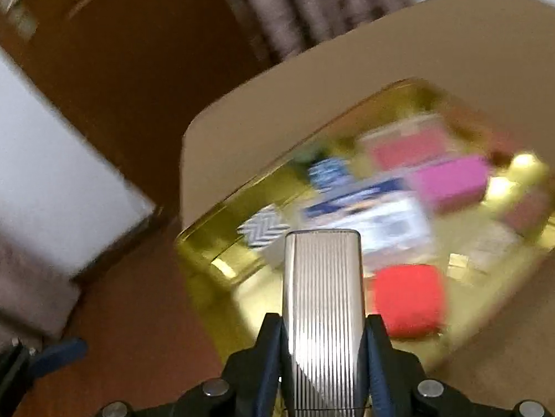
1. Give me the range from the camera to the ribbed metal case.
~10.9 centimetres.
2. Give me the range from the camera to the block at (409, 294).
~21.0 centimetres.
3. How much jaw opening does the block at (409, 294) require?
~4.6 centimetres.
